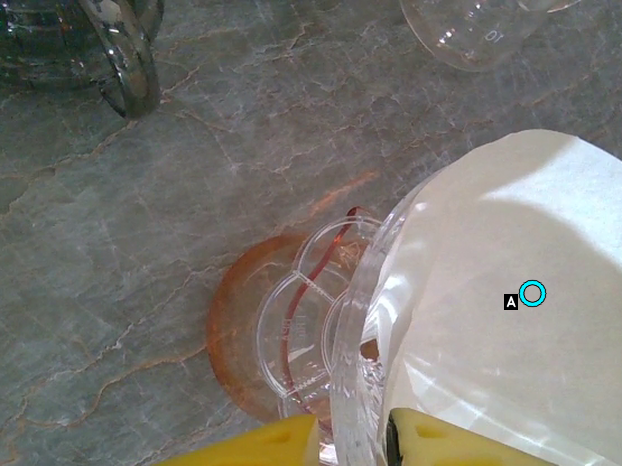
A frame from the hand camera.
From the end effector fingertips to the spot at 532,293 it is 2.7 inches.
